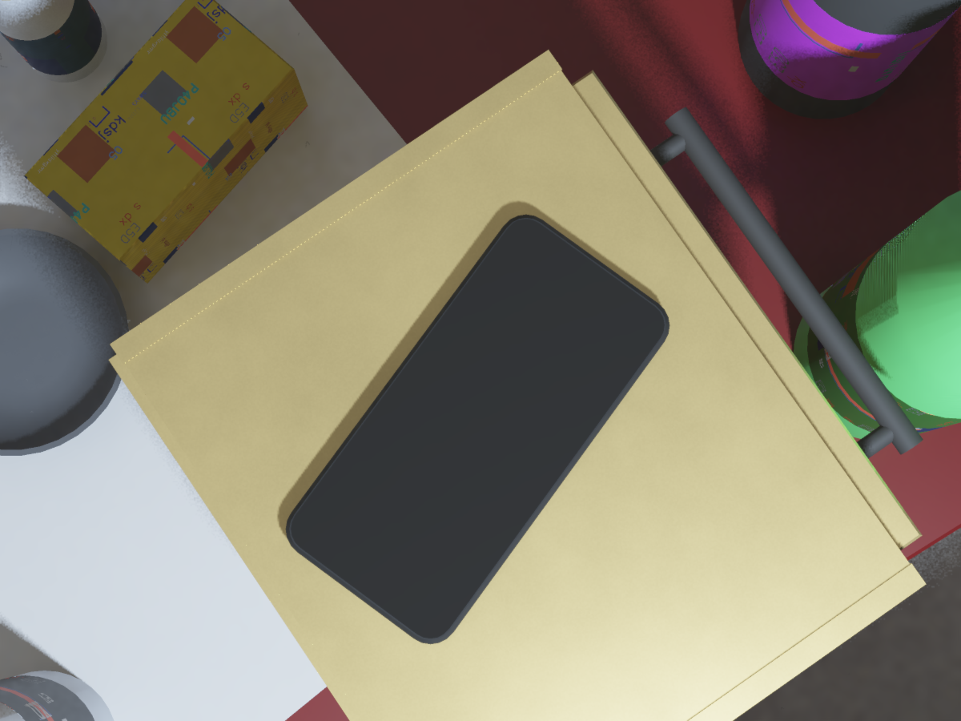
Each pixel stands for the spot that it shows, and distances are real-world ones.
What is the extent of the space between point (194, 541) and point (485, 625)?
0.325 m

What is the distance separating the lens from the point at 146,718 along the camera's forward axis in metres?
0.919

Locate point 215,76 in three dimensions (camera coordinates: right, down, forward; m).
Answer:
(-0.128, -0.137, 0.879)

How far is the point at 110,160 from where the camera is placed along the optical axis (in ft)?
2.869

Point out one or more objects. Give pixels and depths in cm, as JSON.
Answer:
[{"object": "box", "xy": [170, 135], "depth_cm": 87.6}]

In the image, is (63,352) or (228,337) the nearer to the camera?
(228,337)

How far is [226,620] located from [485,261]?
1.152 feet

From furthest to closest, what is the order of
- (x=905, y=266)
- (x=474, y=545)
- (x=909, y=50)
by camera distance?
(x=909, y=50), (x=905, y=266), (x=474, y=545)

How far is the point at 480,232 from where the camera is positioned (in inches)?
25.78

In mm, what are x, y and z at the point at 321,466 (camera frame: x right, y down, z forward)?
(-56, 38, 646)

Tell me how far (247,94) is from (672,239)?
0.985 feet

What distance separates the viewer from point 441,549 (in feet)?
2.081

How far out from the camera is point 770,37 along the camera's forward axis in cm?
88.5

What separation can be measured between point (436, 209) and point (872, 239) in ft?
1.200

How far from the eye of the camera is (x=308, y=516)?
2.085 feet

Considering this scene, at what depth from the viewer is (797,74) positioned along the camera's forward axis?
893 millimetres

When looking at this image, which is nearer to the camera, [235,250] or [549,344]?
[549,344]

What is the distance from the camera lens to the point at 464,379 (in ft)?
2.102
